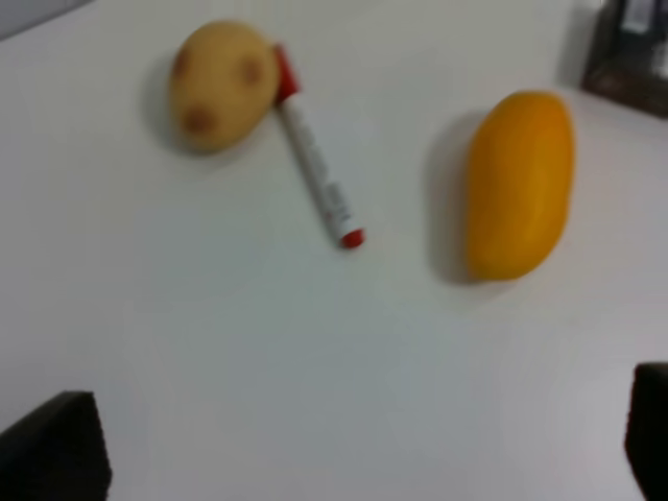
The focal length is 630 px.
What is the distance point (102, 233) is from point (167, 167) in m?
0.050

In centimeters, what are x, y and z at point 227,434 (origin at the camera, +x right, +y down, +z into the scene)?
(-5.7, 9.1, 32.0)

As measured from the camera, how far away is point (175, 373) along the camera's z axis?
1.065 ft

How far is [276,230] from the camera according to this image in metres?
0.353

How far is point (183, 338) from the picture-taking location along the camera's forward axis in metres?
0.330

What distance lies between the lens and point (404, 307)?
1.135 feet

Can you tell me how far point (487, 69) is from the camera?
15.53 inches

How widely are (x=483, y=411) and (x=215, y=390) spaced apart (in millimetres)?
140

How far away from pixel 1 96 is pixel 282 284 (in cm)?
18.7

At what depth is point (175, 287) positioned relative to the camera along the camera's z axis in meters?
0.337

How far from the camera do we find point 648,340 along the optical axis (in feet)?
1.173

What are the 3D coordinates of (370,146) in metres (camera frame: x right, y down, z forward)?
(0.018, -0.063, 0.370)

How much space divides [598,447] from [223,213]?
0.776 feet

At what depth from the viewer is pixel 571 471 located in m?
0.331

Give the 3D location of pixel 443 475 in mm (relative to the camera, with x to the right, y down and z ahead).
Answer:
(52, 112, 323)

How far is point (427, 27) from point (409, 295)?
173 millimetres

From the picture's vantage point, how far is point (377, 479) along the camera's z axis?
0.320 meters

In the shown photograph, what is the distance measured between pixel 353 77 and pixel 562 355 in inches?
7.88
